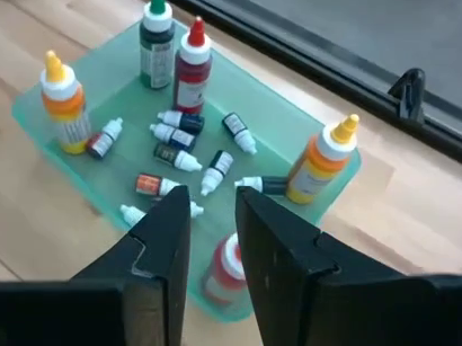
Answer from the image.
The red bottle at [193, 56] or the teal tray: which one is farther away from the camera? teal tray
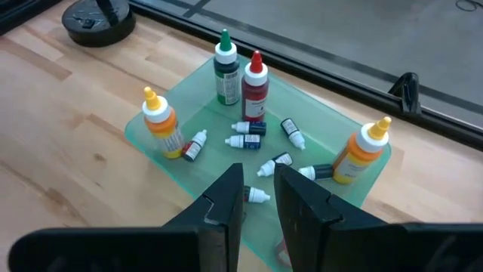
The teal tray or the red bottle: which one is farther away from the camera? teal tray
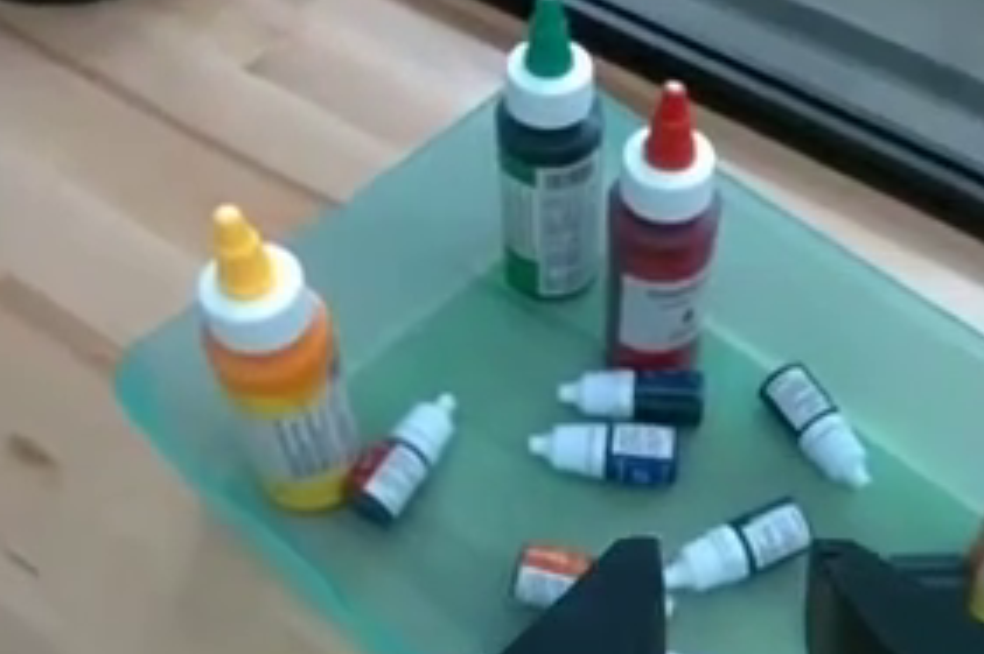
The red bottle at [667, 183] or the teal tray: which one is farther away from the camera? teal tray
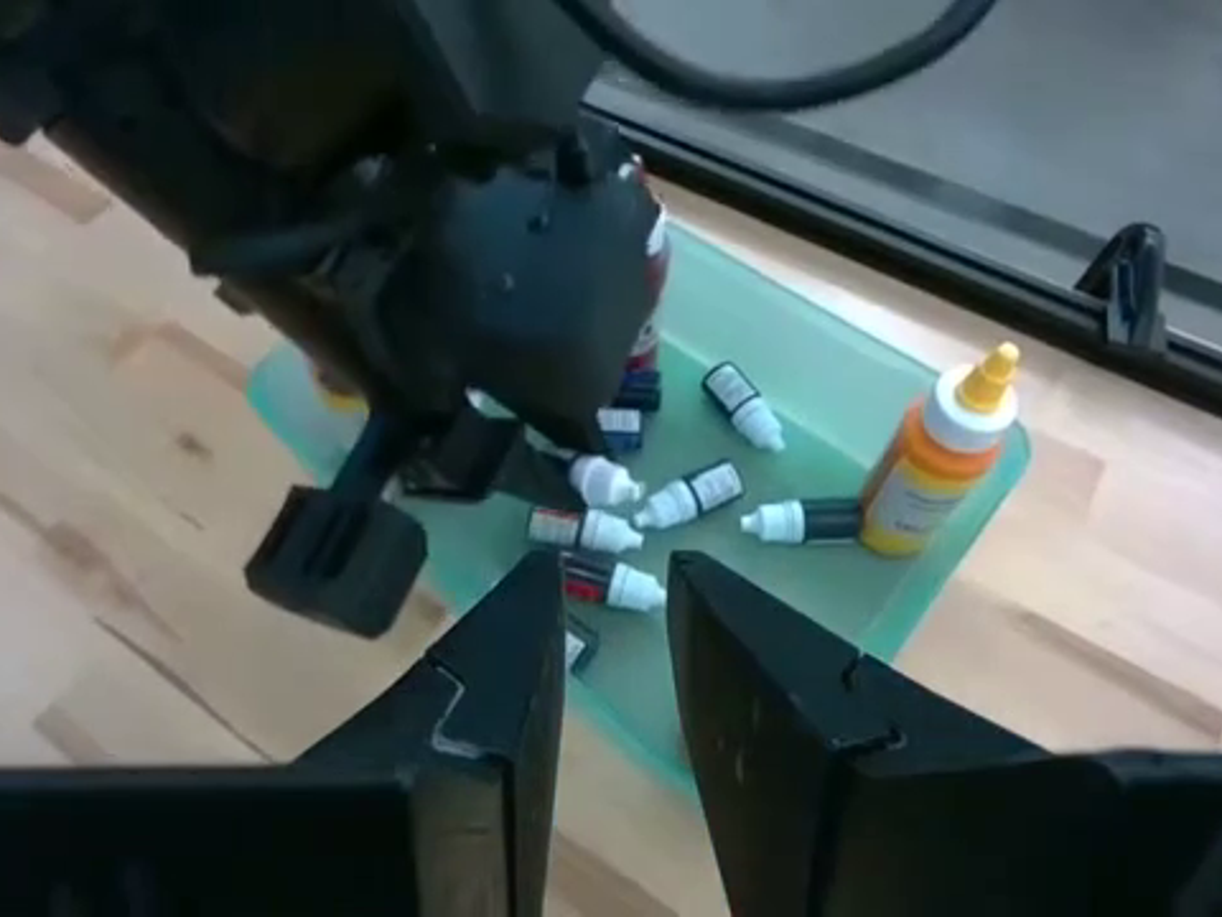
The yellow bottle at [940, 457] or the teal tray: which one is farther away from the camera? teal tray
